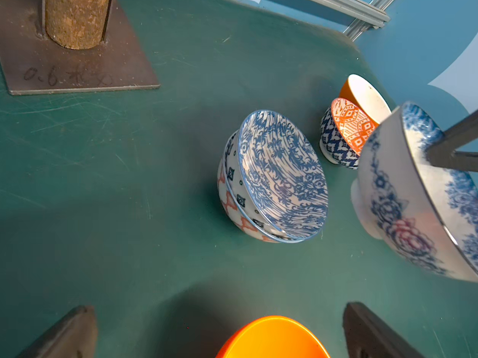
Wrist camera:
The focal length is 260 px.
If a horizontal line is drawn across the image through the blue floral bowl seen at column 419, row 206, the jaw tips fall below it.
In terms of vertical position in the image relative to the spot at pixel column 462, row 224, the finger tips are further down.
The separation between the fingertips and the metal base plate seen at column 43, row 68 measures 25 centimeters.
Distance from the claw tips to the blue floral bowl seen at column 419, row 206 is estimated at 13 centimeters.
